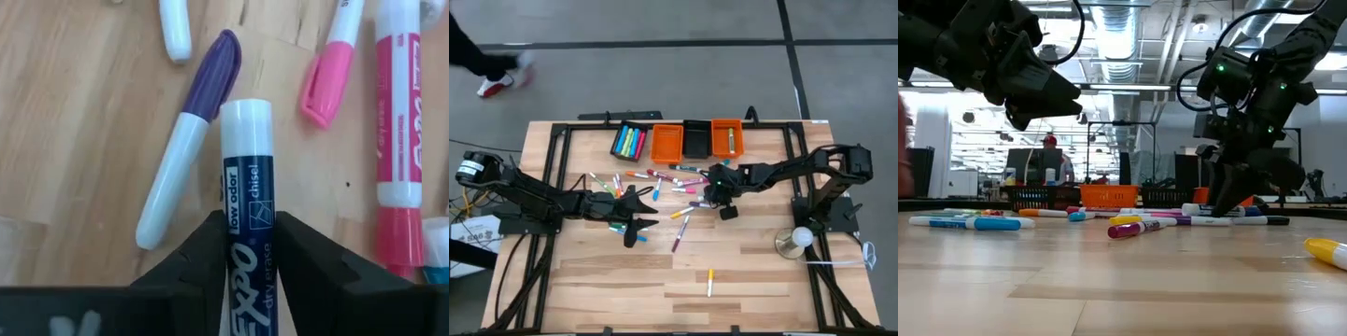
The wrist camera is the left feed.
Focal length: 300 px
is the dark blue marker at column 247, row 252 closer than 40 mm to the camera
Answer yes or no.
no
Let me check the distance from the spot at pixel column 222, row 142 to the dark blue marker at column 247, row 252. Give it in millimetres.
36 mm
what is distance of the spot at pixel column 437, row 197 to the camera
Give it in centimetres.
14.5 cm
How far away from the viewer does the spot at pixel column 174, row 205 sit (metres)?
0.110 m
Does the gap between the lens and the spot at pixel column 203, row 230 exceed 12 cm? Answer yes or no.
no
